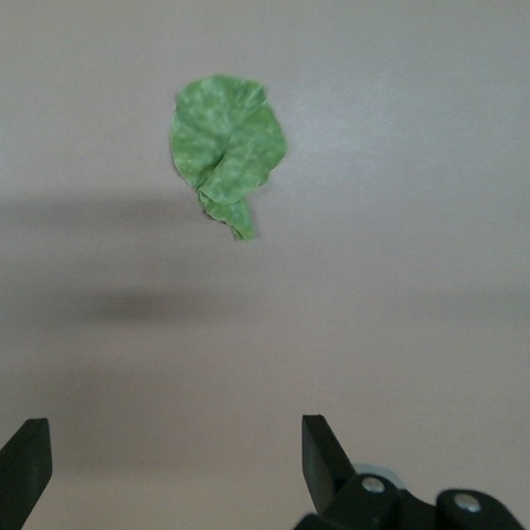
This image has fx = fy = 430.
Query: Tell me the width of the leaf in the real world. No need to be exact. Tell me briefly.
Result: Something like 101 millimeters.
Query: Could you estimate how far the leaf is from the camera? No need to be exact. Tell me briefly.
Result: Roughly 390 millimeters.
